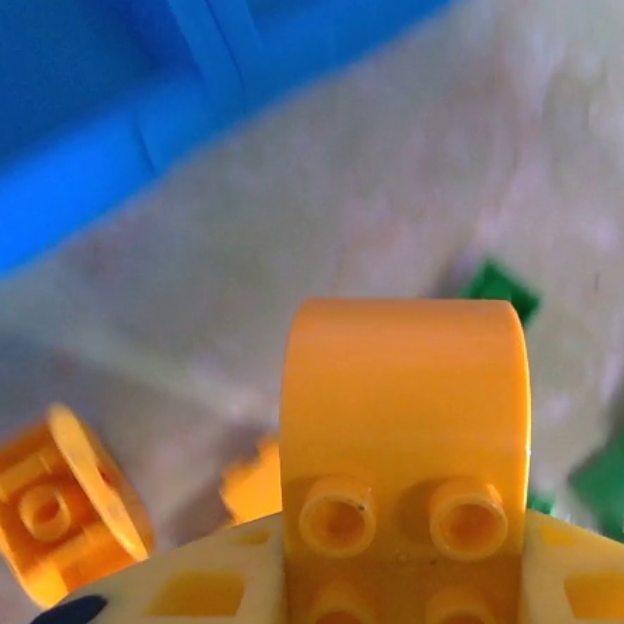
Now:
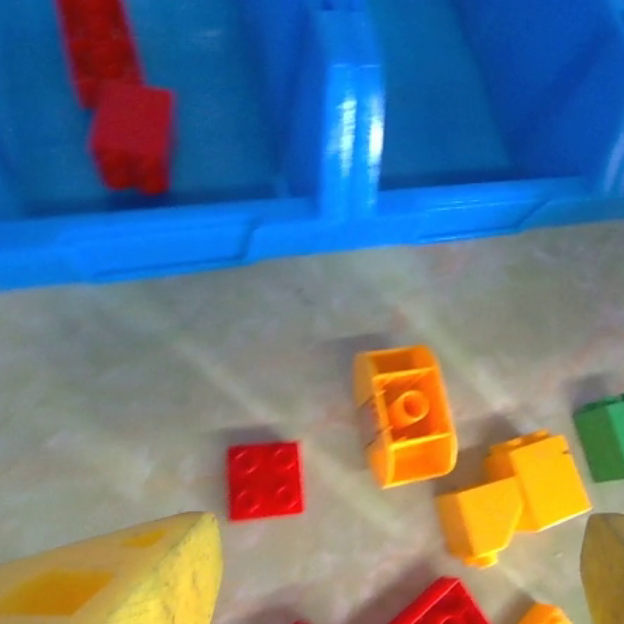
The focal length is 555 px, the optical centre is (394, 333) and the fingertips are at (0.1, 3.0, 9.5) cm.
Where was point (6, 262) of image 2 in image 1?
out of view
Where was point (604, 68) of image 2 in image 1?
out of view
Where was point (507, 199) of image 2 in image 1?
[86, 147]
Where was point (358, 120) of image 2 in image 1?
out of view
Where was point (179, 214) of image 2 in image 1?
out of view
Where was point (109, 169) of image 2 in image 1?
out of view
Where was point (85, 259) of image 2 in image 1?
out of view
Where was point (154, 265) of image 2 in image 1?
out of view
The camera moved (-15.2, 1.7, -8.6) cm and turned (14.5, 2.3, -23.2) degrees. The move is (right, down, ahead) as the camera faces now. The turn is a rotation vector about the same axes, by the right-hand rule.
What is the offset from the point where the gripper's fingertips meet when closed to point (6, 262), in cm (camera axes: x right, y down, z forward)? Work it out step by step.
In image 1: out of view, so can't triangulate
Estimated depth ≈ 20.9 cm
Right of the camera ≈ -14.8 cm
Down from the camera ≈ -2.7 cm
From the fingertips = (right, down, depth) − fingertips = (-14.8, -2.7, 20.9) − (0.1, 3.0, 9.5) = (-14.9, -5.7, 11.4) cm
If I closed now, would that point be between the fingertips? no
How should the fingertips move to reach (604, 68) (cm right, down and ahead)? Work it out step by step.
In image 1: out of view, so can't triangulate
Estimated depth ≈ 27.7 cm
Right of the camera ≈ 10.6 cm
Down from the camera ≈ -13.4 cm
From the fingertips = (right, down, depth) − fingertips = (10.6, -13.4, 27.7) − (0.1, 3.0, 9.5) = (10.5, -16.4, 18.2) cm
If I closed now, would that point be between the fingertips? no
